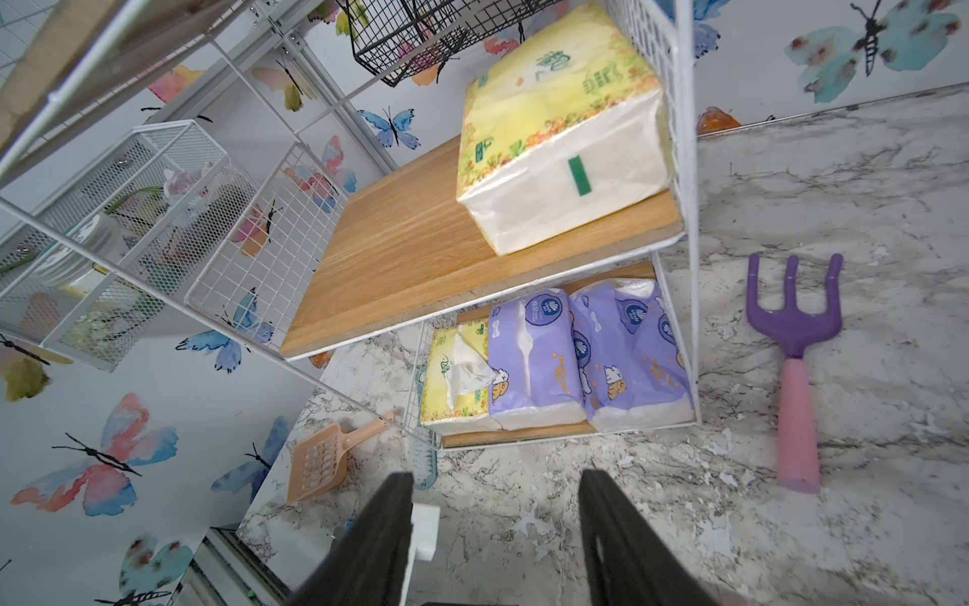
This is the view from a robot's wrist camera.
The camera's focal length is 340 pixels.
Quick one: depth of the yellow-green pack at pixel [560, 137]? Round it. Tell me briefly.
Estimated at 6 inches.
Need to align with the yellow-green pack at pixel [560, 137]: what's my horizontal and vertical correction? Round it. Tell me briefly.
You'd go 1 inch right and 3 inches up.
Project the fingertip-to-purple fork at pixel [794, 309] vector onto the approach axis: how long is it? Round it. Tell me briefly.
9 inches from the fingertips.
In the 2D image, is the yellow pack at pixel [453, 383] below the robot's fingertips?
No.
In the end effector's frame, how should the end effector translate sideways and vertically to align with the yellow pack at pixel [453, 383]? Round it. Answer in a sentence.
It's 2 inches left and 7 inches down in the gripper's frame.
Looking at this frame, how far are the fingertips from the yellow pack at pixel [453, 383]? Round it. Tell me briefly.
It's 12 inches.
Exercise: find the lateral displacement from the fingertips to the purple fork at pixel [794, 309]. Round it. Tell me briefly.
My estimate is 12 inches right.
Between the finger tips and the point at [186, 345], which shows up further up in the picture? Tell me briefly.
In the picture, the point at [186, 345] appears further up.
